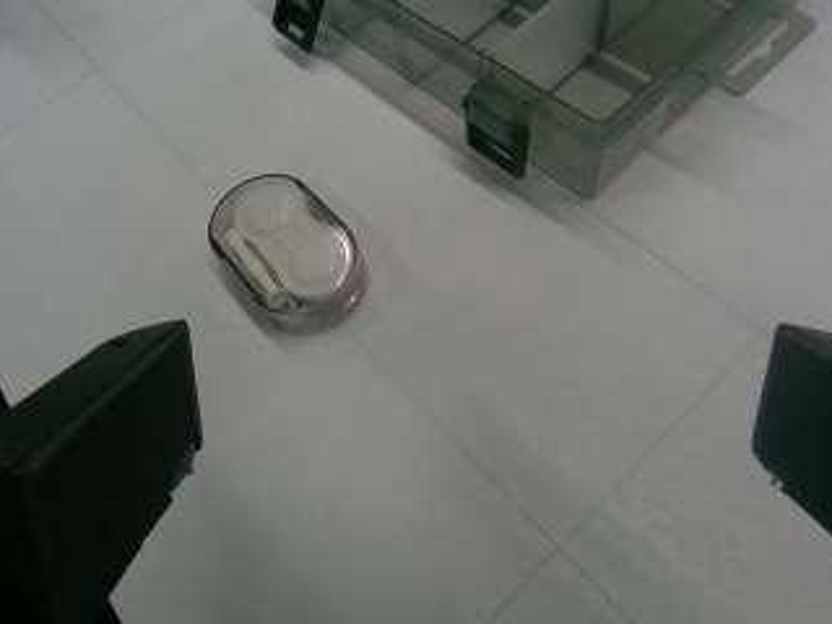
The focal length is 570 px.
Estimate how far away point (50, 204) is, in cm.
24.6
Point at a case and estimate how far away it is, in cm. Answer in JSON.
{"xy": [284, 253], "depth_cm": 19.4}
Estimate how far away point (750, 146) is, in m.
0.205
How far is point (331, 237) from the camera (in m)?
0.194
